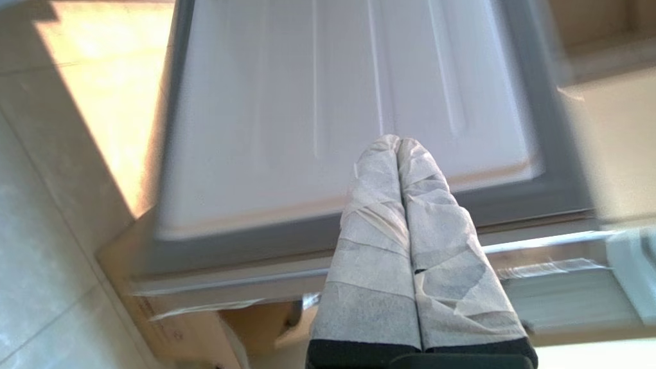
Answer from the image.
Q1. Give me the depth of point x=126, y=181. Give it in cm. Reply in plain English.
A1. The distance between the lens and point x=126, y=181 is 97.7 centimeters.

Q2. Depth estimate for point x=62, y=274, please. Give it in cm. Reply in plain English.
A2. Point x=62, y=274 has a depth from the camera of 83.5 centimeters.

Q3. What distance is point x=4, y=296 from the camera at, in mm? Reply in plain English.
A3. Point x=4, y=296 is at a depth of 765 millimeters.

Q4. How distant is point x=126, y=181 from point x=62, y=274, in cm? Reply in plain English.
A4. distance from point x=62, y=274 to point x=126, y=181 is roughly 23.2 centimeters

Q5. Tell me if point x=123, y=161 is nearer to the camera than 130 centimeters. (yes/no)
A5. yes

